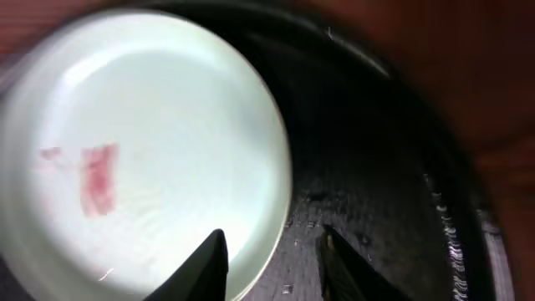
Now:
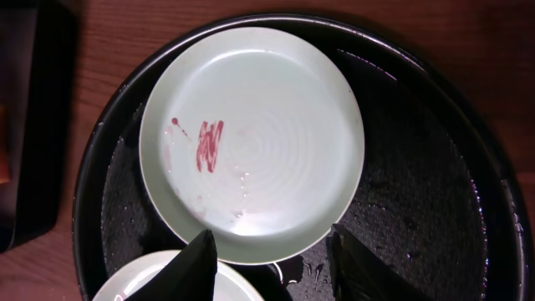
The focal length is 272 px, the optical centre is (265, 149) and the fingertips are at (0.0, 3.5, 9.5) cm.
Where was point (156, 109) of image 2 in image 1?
[12, 140]
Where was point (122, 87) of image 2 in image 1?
out of view
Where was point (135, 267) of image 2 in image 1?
out of view
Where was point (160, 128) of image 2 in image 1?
[23, 167]
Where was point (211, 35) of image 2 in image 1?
[78, 28]
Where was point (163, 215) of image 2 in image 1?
[47, 282]
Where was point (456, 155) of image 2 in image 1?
[404, 148]
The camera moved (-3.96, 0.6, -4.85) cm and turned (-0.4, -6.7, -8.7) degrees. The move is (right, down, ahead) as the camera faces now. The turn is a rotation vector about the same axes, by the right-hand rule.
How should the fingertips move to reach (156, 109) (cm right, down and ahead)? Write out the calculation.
In image 1: (12, 140)
Lens distortion: small
Without the rotation = (12, 140) rotated by (0.4, 6.7, 8.7) degrees = (69, 107)
Disparity in x = 69 − 156 = -87 px
Pixels from centre = 69 − 265 = -196 px
Depth = (focal length × move right − pixels from centre × move ahead) ÷ disparity = (272 × (-3.96) − (-196) × (-4.85)) ÷ (-87) = (-1077.12 − 950.6) ÷ (-87) = -2027.72 ÷ (-87) = 23.3 cm
Right of the camera = (x − centre x) × depth ÷ focal length = (156 − 265) × 23.3 ÷ 272 = -9.3 cm
Down from the camera = (y − centre y) × depth ÷ focal length = (109 − 149) × 23.3 ÷ 272 = -3.4 cm
Offset = (right, down, depth) − fingertips = (-9.3, -3.4, 23.3) − (0.0, 3.5, 9.5) = (-9.3, -6.9, 13.8) cm
If I closed now, would that point be between the fingertips? no
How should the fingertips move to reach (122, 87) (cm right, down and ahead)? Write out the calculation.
In image 1: out of view, so can't triangulate
Estimated depth ≈ 24.4 cm
Right of the camera = (x − centre x) × depth ÷ focal length = (122 − 265) × 24.4 ÷ 272 = -12.8 cm
Down from the camera = (y − centre y) × depth ÷ focal length = (87 − 149) × 24.4 ÷ 272 = -5.6 cm
Offset = (right, down, depth) − fingertips = (-12.8, -5.6, 24.4) − (0.0, 3.5, 9.5) = (-12.8, -9.1, 14.9) cm
If I closed now, would that point be between the fingertips? no
